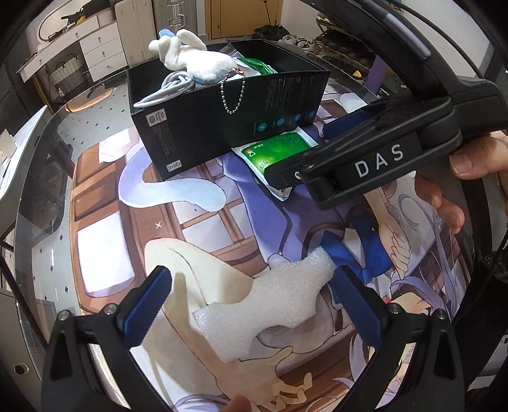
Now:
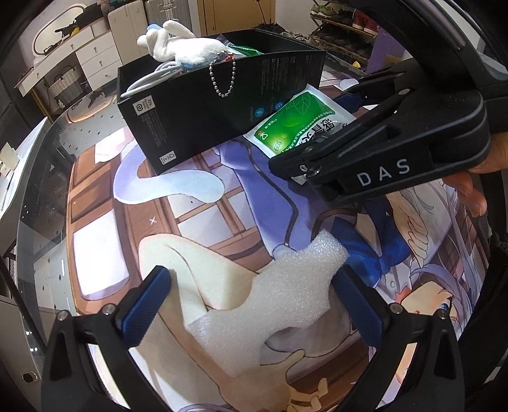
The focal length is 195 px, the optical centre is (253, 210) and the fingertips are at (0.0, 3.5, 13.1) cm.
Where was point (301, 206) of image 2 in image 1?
[294, 220]
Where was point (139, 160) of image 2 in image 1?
[144, 163]
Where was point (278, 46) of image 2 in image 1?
[284, 59]
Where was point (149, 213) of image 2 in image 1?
[154, 217]
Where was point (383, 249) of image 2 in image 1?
[366, 261]
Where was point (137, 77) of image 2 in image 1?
[150, 87]
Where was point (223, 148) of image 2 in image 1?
[226, 159]
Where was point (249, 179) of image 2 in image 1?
[249, 191]
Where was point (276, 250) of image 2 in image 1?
[271, 258]
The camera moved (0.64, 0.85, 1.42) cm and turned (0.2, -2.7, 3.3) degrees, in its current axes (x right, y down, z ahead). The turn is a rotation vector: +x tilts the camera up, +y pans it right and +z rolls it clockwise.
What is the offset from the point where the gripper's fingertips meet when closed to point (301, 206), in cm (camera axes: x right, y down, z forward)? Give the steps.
In image 1: (294, 220)
Lens distortion: small
Without the rotation = (294, 220) rotated by (-0.2, 2.7, -3.3) degrees = (304, 218)
Parallax in y = 218 - 206 = 12 px
Pixels from centre = 218 - 210 = 8 px
Depth = (focal length * move down - pixels from centre * move ahead) / parallax = (195 * 0.85 - 8 * 1.42) / 12 = (165.75 - 11.36) / 12 = 154.39 / 12 = 12.9 cm
Right of the camera = (x - centre x) * depth / focal length = (301 - 253) * 12.9 / 195 = 3.2 cm
Down from the camera = (y - centre y) * depth / focal length = (206 - 210) * 12.9 / 195 = -0.3 cm
Offset = (right, down, depth) - fingertips = (3.2, -0.3, 12.9) - (0.0, 3.5, 13.1) = (3.2, -3.8, -0.2) cm
Would the fingertips close on that exact spot? no
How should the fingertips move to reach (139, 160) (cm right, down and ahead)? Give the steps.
In image 1: (144, 163)
Lens distortion: too large to triangulate
Depth by eye ≈ 15.7 cm
Right of the camera ≈ -10.7 cm
Down from the camera ≈ -4.8 cm
Offset = (right, down, depth) - fingertips = (-10.7, -4.8, 15.7) - (0.0, 3.5, 13.1) = (-10.7, -8.3, 2.6) cm
Would the fingertips close on that exact spot? no
